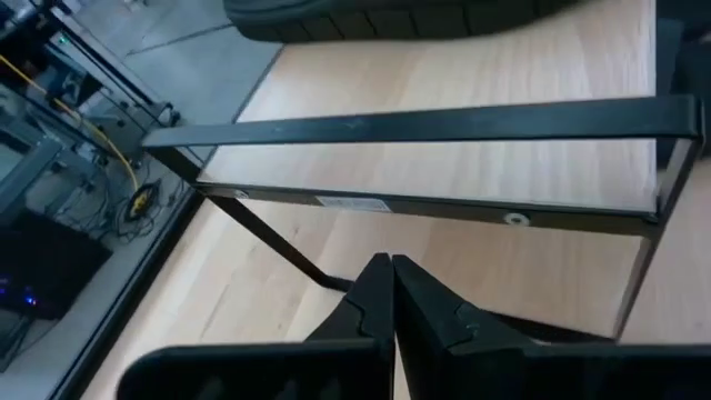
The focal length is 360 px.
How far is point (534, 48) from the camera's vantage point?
142mm

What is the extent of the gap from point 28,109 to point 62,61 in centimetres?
40.4

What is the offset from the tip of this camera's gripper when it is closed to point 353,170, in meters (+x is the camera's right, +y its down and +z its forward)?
(-0.012, -0.033, 0.044)

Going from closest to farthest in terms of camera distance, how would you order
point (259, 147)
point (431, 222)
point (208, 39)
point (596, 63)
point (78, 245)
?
point (596, 63), point (259, 147), point (431, 222), point (78, 245), point (208, 39)

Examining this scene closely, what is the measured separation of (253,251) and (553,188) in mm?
307

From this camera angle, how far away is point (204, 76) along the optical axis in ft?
9.637

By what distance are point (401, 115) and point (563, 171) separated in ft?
0.180

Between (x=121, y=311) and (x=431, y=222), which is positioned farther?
(x=121, y=311)

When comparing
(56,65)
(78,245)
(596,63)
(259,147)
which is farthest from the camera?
(56,65)

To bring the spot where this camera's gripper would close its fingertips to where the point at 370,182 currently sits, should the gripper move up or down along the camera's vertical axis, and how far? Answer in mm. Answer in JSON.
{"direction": "up", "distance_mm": 28}

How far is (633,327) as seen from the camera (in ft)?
0.665

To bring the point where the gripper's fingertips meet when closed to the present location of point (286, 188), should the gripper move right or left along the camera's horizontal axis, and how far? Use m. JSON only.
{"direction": "left", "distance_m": 0.043}

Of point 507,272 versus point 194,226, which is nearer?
point 507,272

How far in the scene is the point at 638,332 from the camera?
0.200m

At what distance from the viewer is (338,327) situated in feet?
0.207

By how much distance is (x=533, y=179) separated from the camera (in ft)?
0.381

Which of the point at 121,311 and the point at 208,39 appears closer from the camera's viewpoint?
the point at 121,311

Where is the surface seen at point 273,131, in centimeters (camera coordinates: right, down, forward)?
(-3.0, -2.6, 12.7)

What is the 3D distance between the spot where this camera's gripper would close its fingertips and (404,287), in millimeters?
25

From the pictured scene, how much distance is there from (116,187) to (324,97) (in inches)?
114.04

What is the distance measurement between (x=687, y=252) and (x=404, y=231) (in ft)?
0.594

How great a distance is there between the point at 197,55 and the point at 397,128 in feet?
12.312

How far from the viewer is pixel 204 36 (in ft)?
11.322

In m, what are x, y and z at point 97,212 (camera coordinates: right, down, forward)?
(-1.779, 0.061, 2.426)

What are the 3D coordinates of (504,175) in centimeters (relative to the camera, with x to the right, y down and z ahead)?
(5.0, -1.0, 12.2)

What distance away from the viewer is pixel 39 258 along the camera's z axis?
197.0cm

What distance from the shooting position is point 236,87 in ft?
8.505
